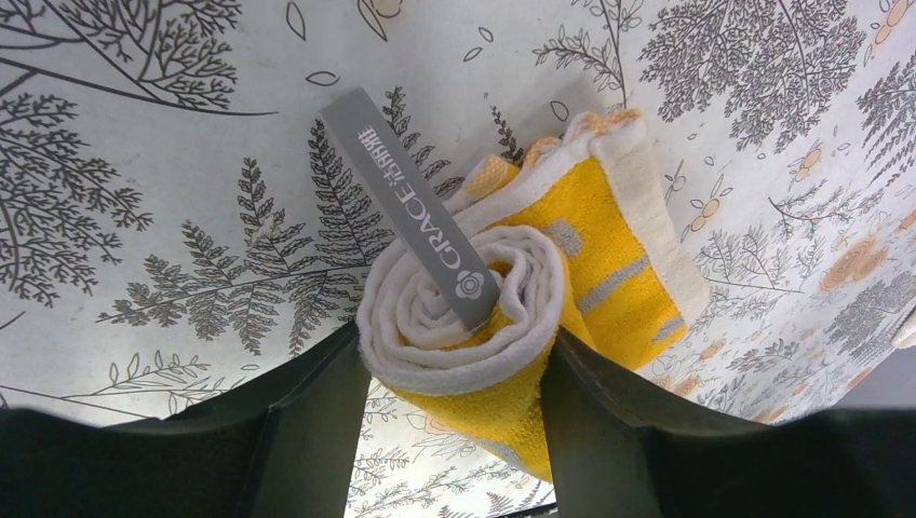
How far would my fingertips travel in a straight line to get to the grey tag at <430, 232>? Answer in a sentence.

The grey tag at <430, 232> is located 48 millimeters from the end effector's fingertips.

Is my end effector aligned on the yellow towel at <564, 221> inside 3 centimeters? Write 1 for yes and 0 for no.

0

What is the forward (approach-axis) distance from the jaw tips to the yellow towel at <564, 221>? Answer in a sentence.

Moving straight along its axis, the tool tip reaches the level of the yellow towel at <564, 221> after 15 millimeters.

